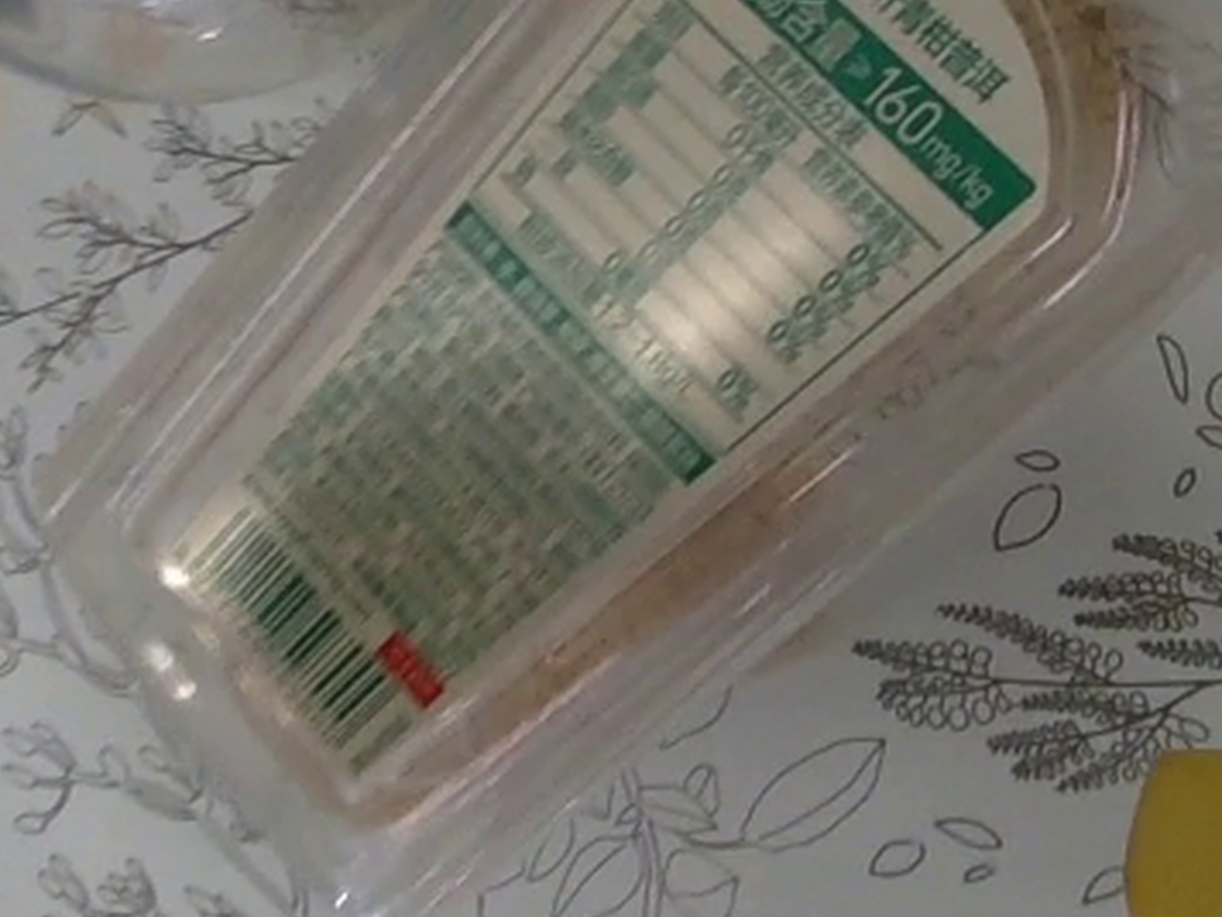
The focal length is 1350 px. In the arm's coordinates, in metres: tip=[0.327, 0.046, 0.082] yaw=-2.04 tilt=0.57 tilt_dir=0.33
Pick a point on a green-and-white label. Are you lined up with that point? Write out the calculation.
Green-and-white label: at (719, 255)
Going straight down, the gripper lands at: (544, 759)
Offset right in the image ≈ 0.015 m
Offset up in the image ≈ 0.040 m
Image right, in the arm's axes = (cos(yaw), sin(yaw)) = (cos(-2.04), sin(-2.04)) = (-0.452, -0.892)
Image up, in the arm's axes = (-sin(yaw), cos(yaw)) = (0.892, -0.452)
Move = offset right × image right + offset up × image up = 0.015 × (-0.452, -0.892) + 0.040 × (0.892, -0.452) = (0.029, -0.031) m
Target = tip + move = (0.327, 0.046) + (0.029, -0.031) = (0.356, 0.015) m
Distance to move = √(0.029² + (-0.031)²) = 0.042 m
Lined up (within 0.02 m)? 0.042 ≥ 0.02, so no
